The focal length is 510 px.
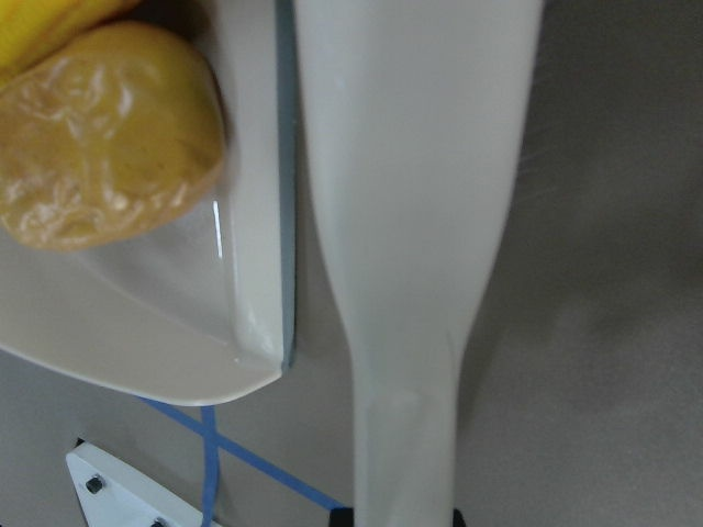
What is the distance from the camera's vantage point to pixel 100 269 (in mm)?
232

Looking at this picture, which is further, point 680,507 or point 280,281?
point 280,281

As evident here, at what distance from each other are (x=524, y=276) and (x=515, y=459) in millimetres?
71

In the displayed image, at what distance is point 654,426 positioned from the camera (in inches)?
5.68

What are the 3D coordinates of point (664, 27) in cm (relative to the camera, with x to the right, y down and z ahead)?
(6.5, -4.9, 10.5)

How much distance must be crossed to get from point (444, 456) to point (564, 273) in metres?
0.06

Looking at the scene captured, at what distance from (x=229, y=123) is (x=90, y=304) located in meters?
0.11

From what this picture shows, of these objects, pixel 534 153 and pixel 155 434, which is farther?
pixel 155 434

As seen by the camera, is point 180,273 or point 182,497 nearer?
point 180,273

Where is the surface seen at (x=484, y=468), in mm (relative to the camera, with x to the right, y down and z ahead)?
(48, 75, 184)

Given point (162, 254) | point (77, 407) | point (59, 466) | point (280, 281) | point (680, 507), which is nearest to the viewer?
point (680, 507)

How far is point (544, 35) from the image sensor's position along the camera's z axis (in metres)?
0.12

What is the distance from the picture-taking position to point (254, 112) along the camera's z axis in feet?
0.55

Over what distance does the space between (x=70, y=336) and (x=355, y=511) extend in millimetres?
145

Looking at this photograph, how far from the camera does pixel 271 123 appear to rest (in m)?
0.17

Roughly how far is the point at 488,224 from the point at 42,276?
19.4 cm

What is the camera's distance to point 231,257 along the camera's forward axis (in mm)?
201

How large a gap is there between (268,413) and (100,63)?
0.16 meters

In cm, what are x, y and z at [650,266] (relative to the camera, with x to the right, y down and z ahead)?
(7.5, 0.1, 12.7)

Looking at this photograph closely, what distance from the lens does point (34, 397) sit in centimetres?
38.3

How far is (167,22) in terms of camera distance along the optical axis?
0.17 metres

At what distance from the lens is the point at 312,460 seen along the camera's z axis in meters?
0.23

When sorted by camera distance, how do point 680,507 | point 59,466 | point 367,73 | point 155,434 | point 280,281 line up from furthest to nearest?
point 59,466 > point 155,434 > point 280,281 > point 680,507 > point 367,73
